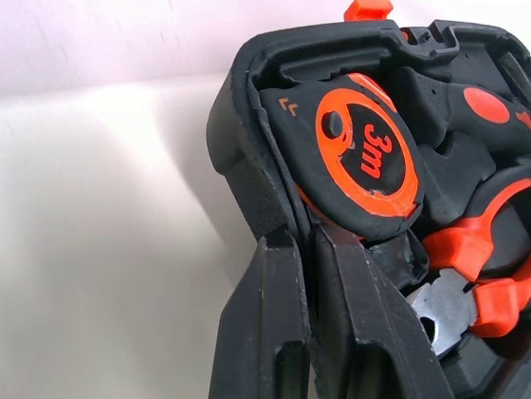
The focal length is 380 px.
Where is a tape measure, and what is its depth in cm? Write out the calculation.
Pixel: (345, 142)
Endpoints: (317, 82), (389, 237)
Apparent size = √((389 − 317)² + (237 − 82)²) = 171 px
Real size ≈ 5.2 cm
Depth = focal length × real size ÷ apparent size = 380 × 5.2 ÷ 171 = 11.6 cm
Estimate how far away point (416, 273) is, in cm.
11.6
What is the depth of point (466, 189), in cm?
13.7
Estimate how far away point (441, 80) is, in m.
0.16
